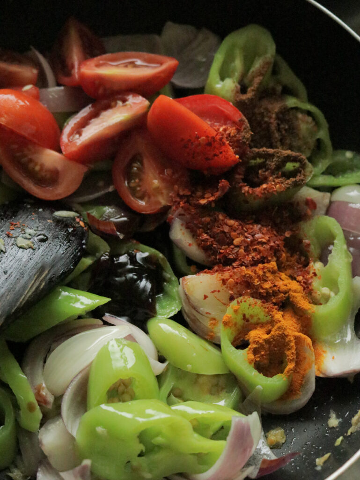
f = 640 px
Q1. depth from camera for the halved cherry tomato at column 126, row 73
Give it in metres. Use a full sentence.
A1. From the viewpoint of this photo, the halved cherry tomato at column 126, row 73 is 0.230 m away.

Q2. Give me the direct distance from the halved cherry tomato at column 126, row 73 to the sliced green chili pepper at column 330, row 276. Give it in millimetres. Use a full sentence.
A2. The actual distance between the halved cherry tomato at column 126, row 73 and the sliced green chili pepper at column 330, row 276 is close to 101 mm.

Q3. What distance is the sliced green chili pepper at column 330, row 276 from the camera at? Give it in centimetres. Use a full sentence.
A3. The camera sees the sliced green chili pepper at column 330, row 276 at a depth of 21.6 cm.

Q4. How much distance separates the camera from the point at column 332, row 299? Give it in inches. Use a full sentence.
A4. The camera is separated from the point at column 332, row 299 by 8.3 in.

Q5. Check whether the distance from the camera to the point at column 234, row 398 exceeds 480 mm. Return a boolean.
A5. False

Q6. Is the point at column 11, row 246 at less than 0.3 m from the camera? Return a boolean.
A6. True

